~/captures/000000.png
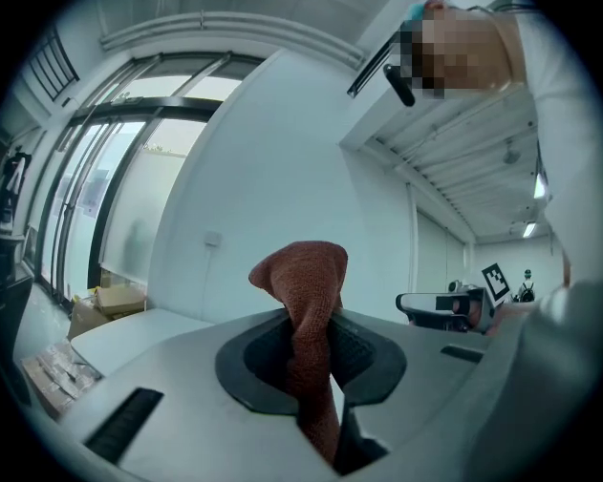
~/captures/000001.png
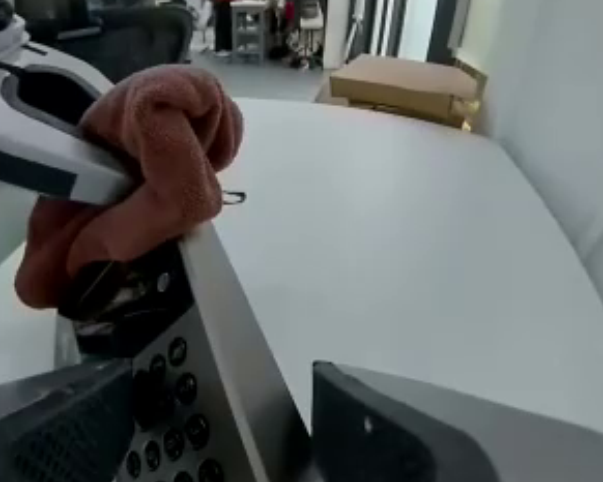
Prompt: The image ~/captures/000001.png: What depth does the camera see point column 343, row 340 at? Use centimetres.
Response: 23.6 centimeters.

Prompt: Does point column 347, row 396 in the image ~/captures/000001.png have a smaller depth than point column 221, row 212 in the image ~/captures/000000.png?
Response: Yes.

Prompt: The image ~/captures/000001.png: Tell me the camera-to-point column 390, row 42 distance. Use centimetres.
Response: 203.5 centimeters.

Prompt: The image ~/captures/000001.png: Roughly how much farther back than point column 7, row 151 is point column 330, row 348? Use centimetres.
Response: 14.1 centimeters.

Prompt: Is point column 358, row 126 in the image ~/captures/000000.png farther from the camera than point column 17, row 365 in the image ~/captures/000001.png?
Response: Yes.

